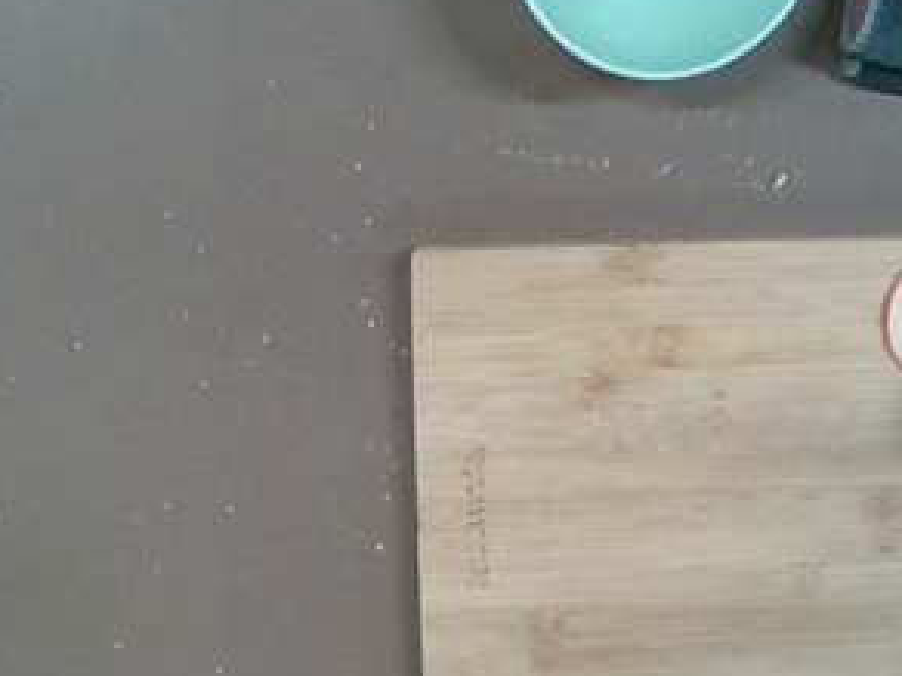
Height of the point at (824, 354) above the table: 1.7 cm
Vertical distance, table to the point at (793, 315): 1.6 cm
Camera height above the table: 52.8 cm
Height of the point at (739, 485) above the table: 1.7 cm
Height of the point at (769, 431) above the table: 1.7 cm
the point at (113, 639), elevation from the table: 0.0 cm
